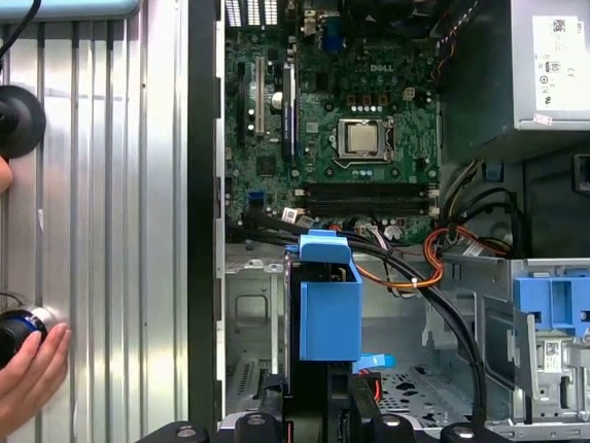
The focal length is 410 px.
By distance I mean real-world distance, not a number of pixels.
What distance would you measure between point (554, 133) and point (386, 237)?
183mm

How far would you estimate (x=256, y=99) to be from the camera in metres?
0.45

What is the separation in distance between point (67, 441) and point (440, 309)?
43.6 cm

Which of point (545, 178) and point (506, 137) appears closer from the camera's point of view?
point (506, 137)

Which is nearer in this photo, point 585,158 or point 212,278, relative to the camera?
point 212,278

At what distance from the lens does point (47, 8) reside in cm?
44.2

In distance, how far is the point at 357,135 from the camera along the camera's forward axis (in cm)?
45.9

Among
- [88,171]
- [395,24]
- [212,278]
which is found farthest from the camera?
[88,171]

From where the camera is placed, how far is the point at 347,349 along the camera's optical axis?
0.13m

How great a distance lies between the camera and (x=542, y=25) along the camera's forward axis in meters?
0.33

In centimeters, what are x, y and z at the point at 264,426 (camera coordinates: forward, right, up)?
(10.5, -0.8, -5.3)

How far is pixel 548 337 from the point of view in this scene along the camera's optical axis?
0.32m

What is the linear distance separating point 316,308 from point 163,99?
41.7cm

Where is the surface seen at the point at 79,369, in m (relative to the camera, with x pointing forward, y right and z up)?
(0.457, -0.246, -0.169)

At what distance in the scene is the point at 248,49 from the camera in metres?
0.46

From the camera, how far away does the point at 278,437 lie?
0.327 feet

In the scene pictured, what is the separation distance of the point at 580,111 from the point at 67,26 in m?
0.54

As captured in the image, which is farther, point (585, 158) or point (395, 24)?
point (395, 24)

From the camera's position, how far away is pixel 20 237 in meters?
0.46

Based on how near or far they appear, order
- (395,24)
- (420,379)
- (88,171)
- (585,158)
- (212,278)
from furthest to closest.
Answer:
(88,171), (420,379), (395,24), (585,158), (212,278)

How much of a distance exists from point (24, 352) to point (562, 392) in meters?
0.50

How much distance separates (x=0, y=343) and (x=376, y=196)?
426mm

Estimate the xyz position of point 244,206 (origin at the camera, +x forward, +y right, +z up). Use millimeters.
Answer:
(454, -56, 16)
